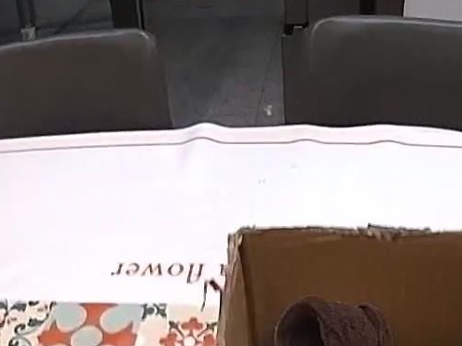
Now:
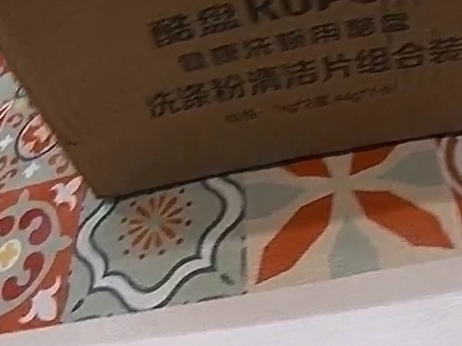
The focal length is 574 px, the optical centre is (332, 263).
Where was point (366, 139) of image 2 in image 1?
out of view
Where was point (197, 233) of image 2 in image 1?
out of view
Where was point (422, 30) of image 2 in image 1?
out of view
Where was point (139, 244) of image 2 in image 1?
out of view
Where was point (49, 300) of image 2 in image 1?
out of view
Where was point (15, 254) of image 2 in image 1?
out of view
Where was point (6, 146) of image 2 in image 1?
out of view
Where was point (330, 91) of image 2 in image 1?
out of view
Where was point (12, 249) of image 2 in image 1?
out of view
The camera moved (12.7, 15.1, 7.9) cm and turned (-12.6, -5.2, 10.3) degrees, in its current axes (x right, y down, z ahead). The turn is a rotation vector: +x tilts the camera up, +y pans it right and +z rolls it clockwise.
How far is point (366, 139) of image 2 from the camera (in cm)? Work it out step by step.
Same point in image 1: out of view, so can't triangulate
Estimated depth ≈ 26.5 cm
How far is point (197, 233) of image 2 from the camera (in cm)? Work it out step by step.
Same point in image 1: out of view, so can't triangulate
Estimated depth ≈ 26.3 cm
